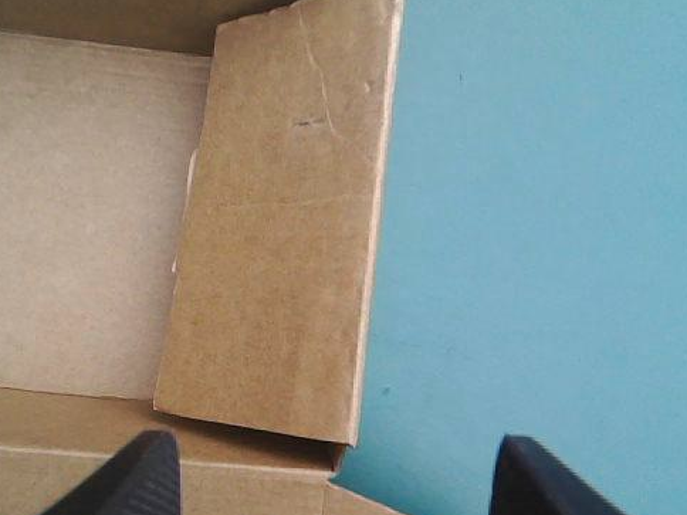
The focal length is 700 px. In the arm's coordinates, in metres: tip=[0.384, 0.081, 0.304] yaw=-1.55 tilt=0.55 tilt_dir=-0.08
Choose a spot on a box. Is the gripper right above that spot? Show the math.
Box: at (36, 151)
Spot straight below the gripper: (302, 449)
Error right in the picture ≈ -0.135 m
Error up in the picture ≈ 0.143 m
Picture right, in the arm's axes = (cos(yaw), sin(yaw)) = (cos(-1.55), sin(-1.55)) = (0.021, -1.000)
Picture up, in the arm's axes = (-sin(yaw), cos(yaw)) = (1.000, 0.021)
Move = error right × picture right + error up × picture up = -0.135 × (0.021, -1.000) + 0.143 × (1.000, 0.021) = (0.140, 0.138) m
Goal = tip + move = (0.384, 0.081) + (0.140, 0.138) = (0.524, 0.219) m
Distance to move = √(0.140² + 0.138²) = 0.197 m
Lined up (within 0.02 m)? 0.197 ≥ 0.02, so no
